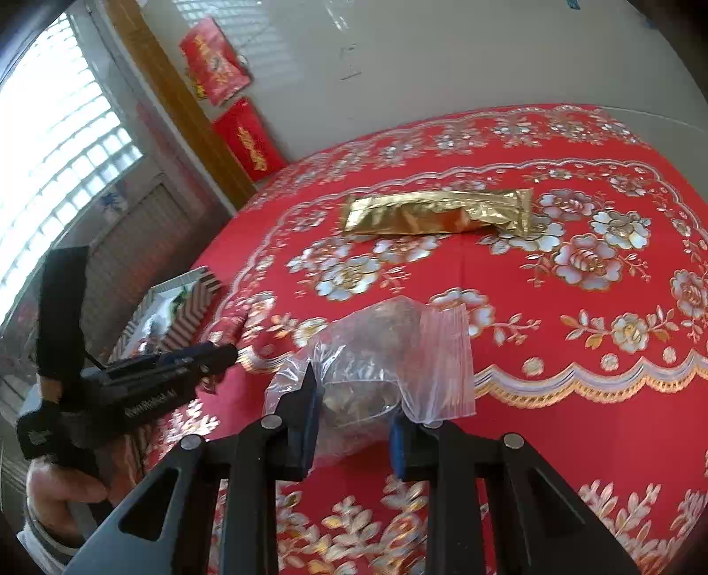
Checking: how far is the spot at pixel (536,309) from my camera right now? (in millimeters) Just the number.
141
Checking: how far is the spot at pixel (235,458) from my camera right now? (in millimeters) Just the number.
59
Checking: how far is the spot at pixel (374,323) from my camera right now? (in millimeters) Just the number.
122
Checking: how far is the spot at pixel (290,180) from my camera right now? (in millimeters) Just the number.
553
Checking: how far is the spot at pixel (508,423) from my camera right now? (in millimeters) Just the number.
111
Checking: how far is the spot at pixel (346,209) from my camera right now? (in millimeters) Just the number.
259
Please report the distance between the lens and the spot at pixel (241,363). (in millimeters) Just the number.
226
